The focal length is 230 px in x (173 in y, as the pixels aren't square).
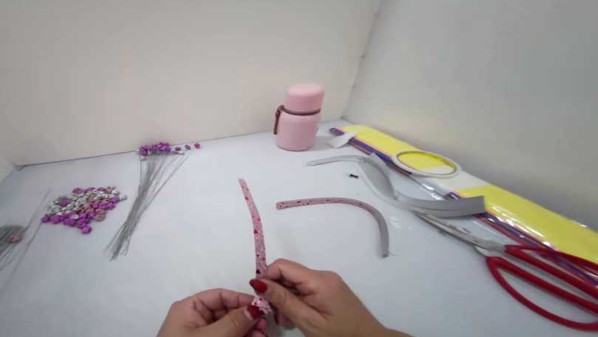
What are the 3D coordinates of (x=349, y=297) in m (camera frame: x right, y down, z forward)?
(0.035, 0.134, 0.207)

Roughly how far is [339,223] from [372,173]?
0.160 m

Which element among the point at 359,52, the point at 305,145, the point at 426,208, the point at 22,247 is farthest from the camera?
the point at 359,52

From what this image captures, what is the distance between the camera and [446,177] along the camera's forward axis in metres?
0.478

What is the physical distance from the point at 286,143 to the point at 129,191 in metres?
0.340

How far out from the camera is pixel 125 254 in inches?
9.40

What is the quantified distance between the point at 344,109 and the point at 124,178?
0.595 meters

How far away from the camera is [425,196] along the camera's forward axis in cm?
44.2

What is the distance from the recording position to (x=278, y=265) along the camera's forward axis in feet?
0.688

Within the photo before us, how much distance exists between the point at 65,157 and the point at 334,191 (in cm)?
56.8

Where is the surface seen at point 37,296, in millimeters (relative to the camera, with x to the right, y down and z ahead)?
(-279, 194, 169)

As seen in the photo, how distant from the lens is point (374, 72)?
23.80 inches

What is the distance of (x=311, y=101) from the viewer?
17.93 inches

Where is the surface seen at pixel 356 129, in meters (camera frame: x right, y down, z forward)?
(0.113, -0.115, 0.587)

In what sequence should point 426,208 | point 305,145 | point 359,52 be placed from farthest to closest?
point 359,52 → point 305,145 → point 426,208

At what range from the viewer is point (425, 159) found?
522mm

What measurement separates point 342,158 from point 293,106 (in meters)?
0.165

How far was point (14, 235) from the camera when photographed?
20.8 cm

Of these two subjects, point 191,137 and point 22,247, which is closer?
point 22,247

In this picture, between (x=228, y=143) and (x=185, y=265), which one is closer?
(x=185, y=265)

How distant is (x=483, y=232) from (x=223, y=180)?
0.357m

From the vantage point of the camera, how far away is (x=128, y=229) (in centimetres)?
26.8
